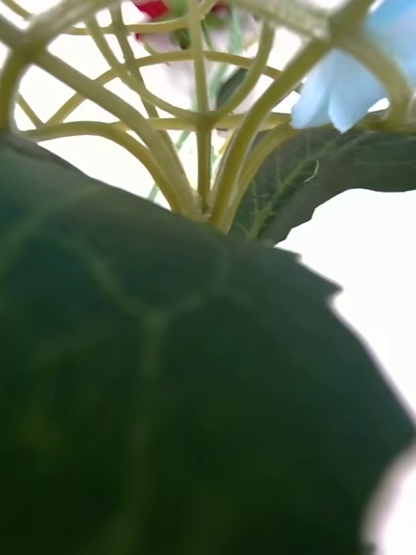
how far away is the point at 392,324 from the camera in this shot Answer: Along the camera's viewing axis, the point at 392,324 is 26.4 cm out.
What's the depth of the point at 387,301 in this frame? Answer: The point at 387,301 lies at roughly 26.0 cm from the camera.
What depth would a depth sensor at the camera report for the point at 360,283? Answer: Seen from the camera, the point at 360,283 lies at a depth of 26.1 cm.
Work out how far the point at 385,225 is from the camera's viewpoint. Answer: From the lens, the point at 385,225 is about 24.8 cm away.
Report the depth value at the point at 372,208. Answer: Seen from the camera, the point at 372,208 lies at a depth of 24.6 cm.
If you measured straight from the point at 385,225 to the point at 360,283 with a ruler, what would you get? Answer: The point at 385,225 and the point at 360,283 are 4.6 cm apart.
